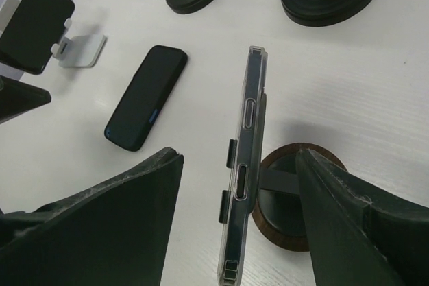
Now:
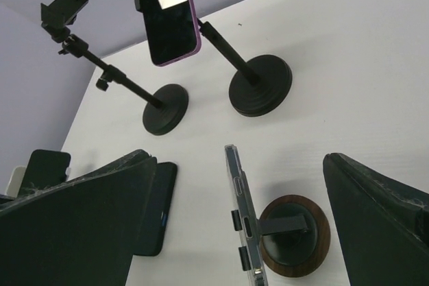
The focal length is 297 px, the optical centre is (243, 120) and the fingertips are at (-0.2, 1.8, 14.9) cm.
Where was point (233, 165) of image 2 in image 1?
[253, 80]
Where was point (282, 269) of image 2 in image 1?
[270, 233]
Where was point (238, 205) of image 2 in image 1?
[239, 139]
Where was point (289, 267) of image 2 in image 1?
[280, 234]
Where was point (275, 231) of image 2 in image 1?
[273, 188]
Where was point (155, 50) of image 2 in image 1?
out of view
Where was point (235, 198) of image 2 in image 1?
[239, 127]
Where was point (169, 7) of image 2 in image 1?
out of view
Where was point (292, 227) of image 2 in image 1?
[290, 189]
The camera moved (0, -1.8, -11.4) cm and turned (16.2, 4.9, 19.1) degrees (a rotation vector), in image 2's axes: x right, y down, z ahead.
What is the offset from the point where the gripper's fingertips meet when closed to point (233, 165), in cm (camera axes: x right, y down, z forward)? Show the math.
In image 1: (253, 80)
Lens distortion: small
With the camera's turn undone = (253, 80) rotated by (-16.2, -4.9, -19.1) degrees = (228, 166)
Disparity in x = 228 - 233 = -5 px, too small to triangulate
Depth ~ 30.1 cm
Right of the camera = (x - centre x) * depth / focal length = (233 - 243) * 30.1 / 297 = -1.0 cm
Down from the camera = (y - centre y) * depth / focal length = (165 - 120) * 30.1 / 297 = 4.6 cm
From the fingertips = (right, down, depth) - fingertips = (-1.0, 4.6, 30.1) - (-0.2, 1.8, 14.9) = (-0.8, 2.8, 15.2) cm
Between the fingers? no
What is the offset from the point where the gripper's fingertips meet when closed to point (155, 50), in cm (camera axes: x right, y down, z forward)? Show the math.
In image 1: out of view, so can't triangulate
Depth ~ 35.3 cm
Right of the camera = (x - centre x) * depth / focal length = (155 - 243) * 35.3 / 297 = -10.5 cm
Down from the camera = (y - centre y) * depth / focal length = (50 - 120) * 35.3 / 297 = -8.3 cm
From the fingertips = (right, down, depth) - fingertips = (-10.5, -8.3, 35.3) - (-0.2, 1.8, 14.9) = (-10.3, -10.1, 20.4) cm
Between the fingers? no
